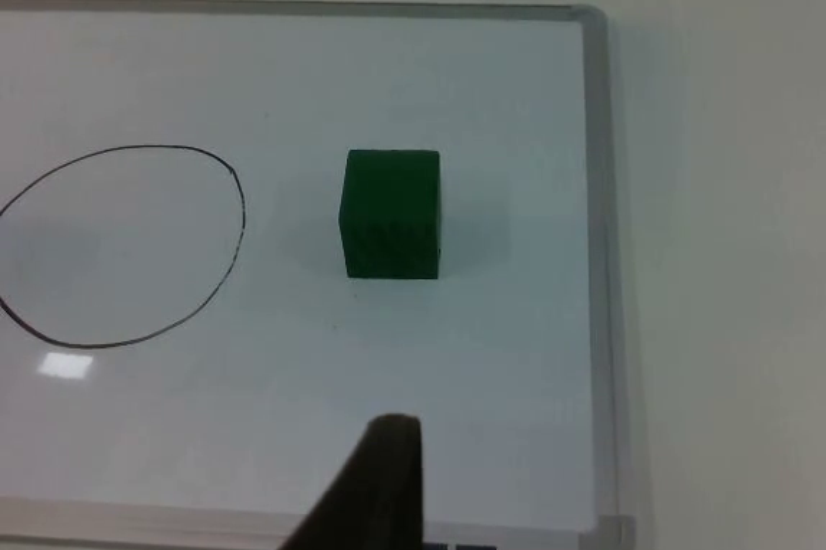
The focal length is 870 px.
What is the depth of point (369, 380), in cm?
43.4
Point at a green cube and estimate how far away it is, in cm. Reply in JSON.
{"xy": [390, 213], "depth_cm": 43.5}
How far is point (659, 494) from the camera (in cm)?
39.3
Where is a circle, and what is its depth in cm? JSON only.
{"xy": [120, 244], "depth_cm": 49.7}
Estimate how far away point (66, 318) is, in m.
0.47
